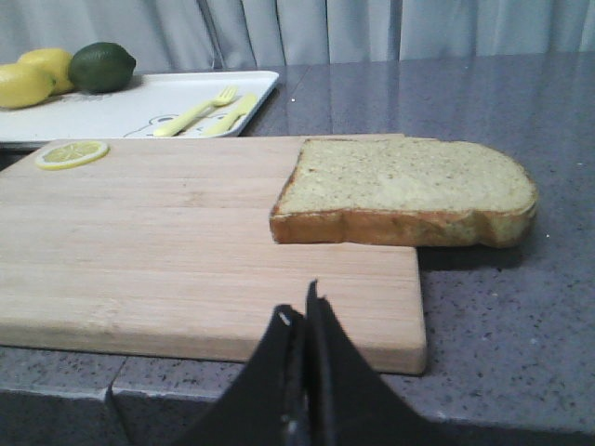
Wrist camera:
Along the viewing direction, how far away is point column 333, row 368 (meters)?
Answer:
0.082 m, roughly.
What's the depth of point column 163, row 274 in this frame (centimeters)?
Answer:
23.7 cm or so.
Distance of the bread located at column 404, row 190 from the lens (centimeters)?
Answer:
25.8 cm, roughly.
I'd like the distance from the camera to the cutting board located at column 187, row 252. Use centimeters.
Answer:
Its depth is about 25.4 cm.
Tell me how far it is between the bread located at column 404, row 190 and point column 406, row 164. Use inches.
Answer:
Roughly 1.4 in.
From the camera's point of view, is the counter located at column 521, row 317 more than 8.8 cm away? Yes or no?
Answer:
Yes
